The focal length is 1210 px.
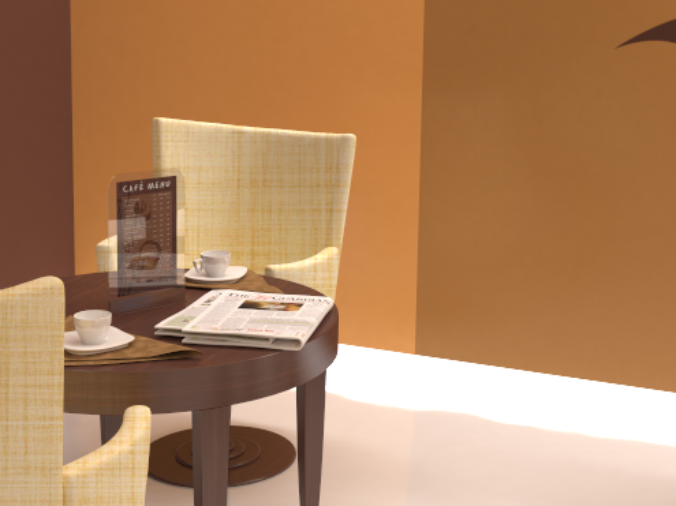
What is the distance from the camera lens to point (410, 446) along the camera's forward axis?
12.9 ft

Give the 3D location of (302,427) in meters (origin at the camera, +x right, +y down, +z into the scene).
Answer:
(-0.09, 0.45, 3.19)

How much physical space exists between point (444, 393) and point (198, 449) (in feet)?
6.26

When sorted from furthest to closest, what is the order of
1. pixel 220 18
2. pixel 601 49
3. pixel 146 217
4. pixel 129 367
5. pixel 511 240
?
pixel 220 18 > pixel 511 240 > pixel 601 49 > pixel 146 217 > pixel 129 367

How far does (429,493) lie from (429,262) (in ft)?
3.51

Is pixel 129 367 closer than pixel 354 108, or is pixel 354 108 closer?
pixel 129 367

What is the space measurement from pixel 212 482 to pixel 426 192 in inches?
76.9

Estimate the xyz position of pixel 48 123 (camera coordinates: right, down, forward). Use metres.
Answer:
(-1.13, -0.51, 4.87)

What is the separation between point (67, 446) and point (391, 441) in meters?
1.01

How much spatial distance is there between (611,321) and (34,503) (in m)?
2.58

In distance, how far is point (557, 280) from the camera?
4.23m

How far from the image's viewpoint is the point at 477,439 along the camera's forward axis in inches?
157

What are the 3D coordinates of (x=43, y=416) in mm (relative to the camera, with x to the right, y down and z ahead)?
(-458, 254, 1983)

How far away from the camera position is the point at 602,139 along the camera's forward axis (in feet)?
13.3

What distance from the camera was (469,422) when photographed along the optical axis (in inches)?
163

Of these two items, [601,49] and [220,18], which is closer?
[601,49]

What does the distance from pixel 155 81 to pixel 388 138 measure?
1.01 m

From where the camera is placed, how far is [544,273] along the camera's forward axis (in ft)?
13.9

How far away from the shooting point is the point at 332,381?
4550 millimetres

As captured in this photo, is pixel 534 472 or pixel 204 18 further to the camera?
pixel 204 18

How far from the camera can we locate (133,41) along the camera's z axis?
15.8ft

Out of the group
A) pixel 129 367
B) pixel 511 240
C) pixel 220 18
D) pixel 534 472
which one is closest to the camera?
pixel 129 367

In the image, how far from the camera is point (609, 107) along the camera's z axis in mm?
4015
